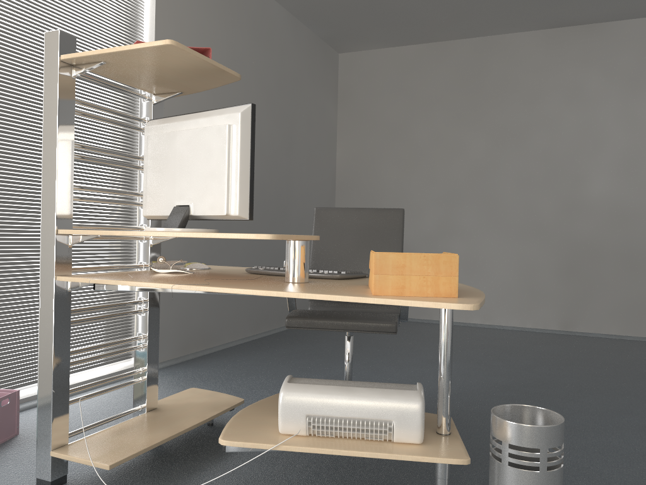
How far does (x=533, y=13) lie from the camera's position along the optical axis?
16.9 feet

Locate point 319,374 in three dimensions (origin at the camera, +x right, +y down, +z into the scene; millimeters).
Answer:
(-22, 850, 3600)

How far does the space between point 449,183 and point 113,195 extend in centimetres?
364

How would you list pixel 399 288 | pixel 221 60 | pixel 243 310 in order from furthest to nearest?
pixel 243 310
pixel 221 60
pixel 399 288

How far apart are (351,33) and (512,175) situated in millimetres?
2193

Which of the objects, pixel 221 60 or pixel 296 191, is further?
pixel 296 191

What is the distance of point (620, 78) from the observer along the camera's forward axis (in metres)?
5.27

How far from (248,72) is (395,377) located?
271 centimetres

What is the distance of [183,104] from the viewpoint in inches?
152

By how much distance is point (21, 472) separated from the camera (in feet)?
6.71

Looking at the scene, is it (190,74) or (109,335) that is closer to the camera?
(190,74)

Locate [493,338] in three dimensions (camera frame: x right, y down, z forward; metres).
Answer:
(1.54, 0.87, 5.08)

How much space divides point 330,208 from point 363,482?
144 centimetres

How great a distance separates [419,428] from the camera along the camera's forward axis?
1.62 m

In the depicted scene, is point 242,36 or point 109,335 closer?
point 109,335

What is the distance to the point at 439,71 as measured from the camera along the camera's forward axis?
595cm

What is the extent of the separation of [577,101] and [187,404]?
4737mm

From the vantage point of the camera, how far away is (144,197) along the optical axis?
2.06 meters

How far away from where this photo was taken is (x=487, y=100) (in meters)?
5.75

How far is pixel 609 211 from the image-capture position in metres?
5.31

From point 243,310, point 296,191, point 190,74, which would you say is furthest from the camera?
point 296,191

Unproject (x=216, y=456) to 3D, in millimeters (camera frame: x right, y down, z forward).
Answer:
(-425, 853, 2235)

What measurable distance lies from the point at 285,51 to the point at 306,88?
1.70 ft
